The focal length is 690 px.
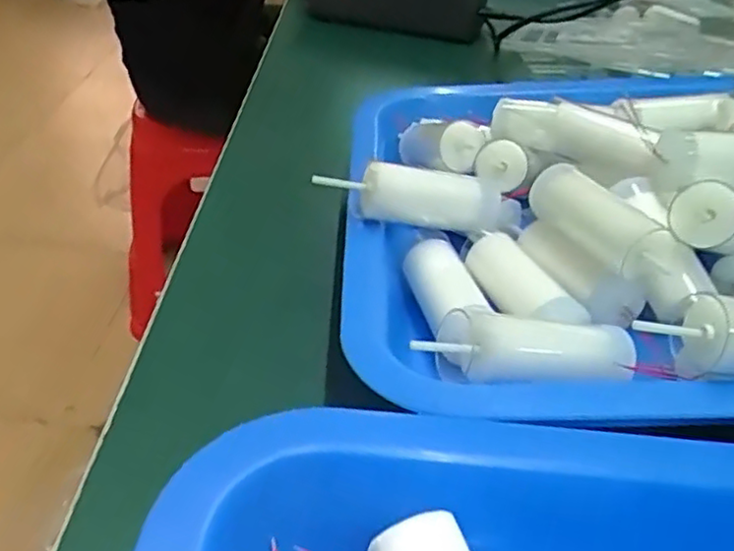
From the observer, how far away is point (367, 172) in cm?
23.9

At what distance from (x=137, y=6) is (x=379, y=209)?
0.883m

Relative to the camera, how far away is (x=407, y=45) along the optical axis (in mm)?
526

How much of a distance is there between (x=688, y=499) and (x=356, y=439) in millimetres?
77

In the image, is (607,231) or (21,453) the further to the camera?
(21,453)

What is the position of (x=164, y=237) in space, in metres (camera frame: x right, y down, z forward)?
(-0.356, -0.067, 1.213)

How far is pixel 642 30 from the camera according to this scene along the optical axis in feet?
1.740

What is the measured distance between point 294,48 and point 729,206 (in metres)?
0.369

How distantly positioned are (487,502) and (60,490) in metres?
1.147

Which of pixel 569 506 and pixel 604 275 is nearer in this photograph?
pixel 569 506

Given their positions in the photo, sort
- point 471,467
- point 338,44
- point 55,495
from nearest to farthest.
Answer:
point 471,467 → point 338,44 → point 55,495

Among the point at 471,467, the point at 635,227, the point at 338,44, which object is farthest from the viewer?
the point at 338,44

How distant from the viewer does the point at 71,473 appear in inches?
44.74

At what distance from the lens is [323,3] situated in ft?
1.844

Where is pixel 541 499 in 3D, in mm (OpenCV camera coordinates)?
(40, 51, 158)

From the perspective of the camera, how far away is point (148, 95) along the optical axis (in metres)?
1.055

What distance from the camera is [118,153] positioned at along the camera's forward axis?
4.562 ft

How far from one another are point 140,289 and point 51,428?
28.3 cm

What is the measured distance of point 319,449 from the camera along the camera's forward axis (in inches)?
6.14

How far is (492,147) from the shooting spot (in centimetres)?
26.6

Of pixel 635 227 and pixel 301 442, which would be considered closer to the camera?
pixel 301 442

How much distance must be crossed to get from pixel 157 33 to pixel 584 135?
85.7cm

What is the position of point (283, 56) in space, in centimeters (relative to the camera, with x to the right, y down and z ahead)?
(-6.0, -15.9, 49.9)
